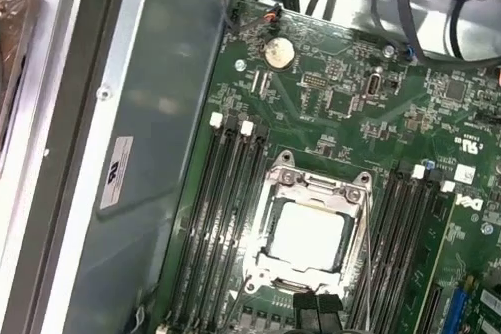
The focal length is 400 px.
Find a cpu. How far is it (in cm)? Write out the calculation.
Location: (305, 237)
Edges: (274, 229), (338, 246)
Span in pixels = sqrt((338 - 274)**2 + (246 - 229)**2) = 66 px
True span ~ 4.5 cm
Depth = focal length * true span / span in pixels = 400 * 4.5 / 66 = 27.3 cm
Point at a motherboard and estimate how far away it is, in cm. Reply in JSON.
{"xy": [455, 113], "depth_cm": 27.4}
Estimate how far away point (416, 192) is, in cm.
27.2
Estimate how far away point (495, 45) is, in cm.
28.4
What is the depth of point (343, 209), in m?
0.27
